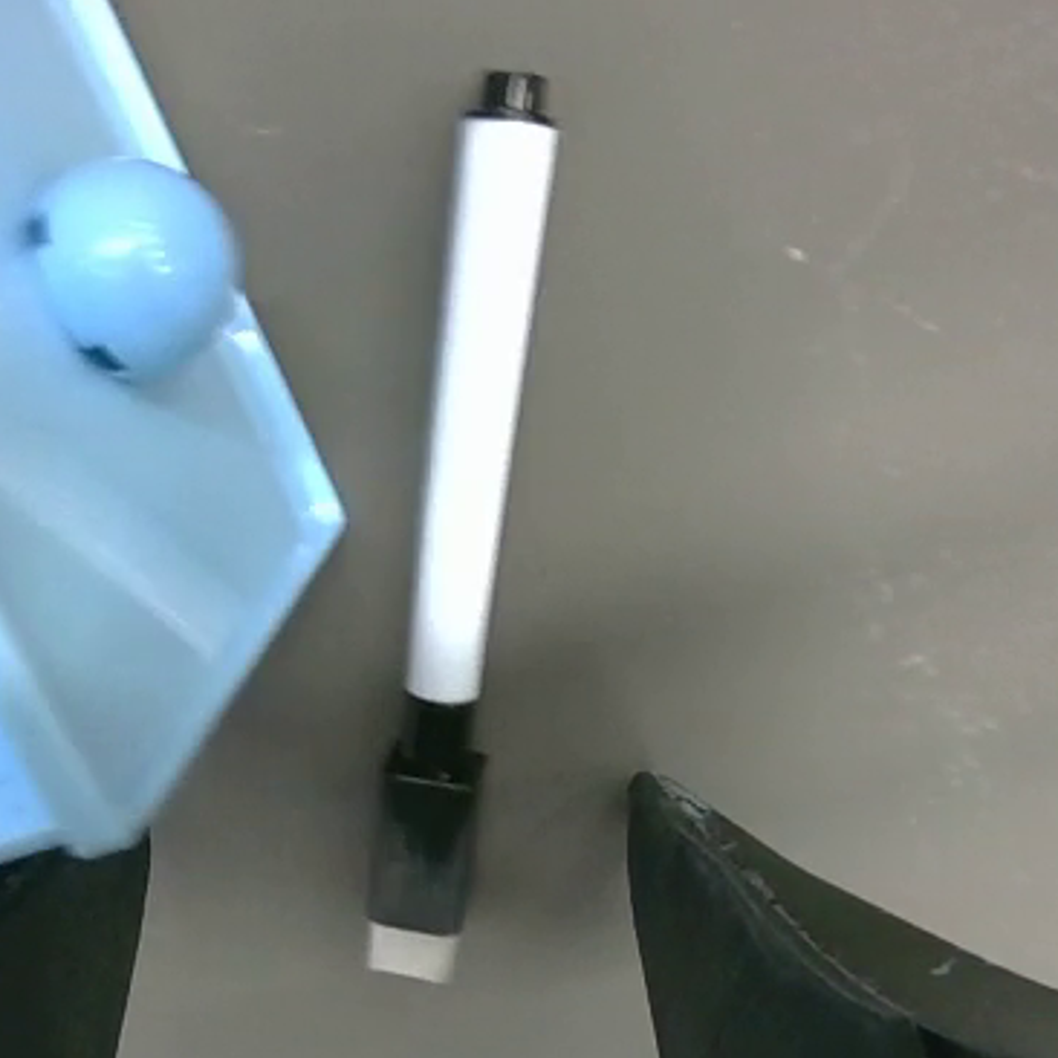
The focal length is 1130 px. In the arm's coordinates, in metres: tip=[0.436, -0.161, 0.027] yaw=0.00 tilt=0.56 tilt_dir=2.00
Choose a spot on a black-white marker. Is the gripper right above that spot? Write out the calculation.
Black-white marker: pixel (423, 854)
Spot straight below the gripper: (383, 812)
Offset right in the picture ~ 0.005 m
Offset up in the picture ~ -0.005 m
Picture right, in the arm's axes = (cos(yaw), sin(yaw)) = (cos(0.00), sin(0.00)) = (1.000, 0.000)
Picture up, in the arm's axes = (-sin(yaw), cos(yaw)) = (0.000, 1.000)
Move = offset right * picture right + offset up * picture up = 0.005 * (1.000, 0.000) + (-0.005) * (0.000, 1.000) = (0.005, -0.005) m
Goal = tip + move = (0.436, -0.161) + (0.005, -0.005) = (0.441, -0.166) m
Distance to move = sqrt(0.005**2 + (-0.005)**2) = 0.007 m
Lined up (within 0.02 m)? 0.007 < 0.02, so yes
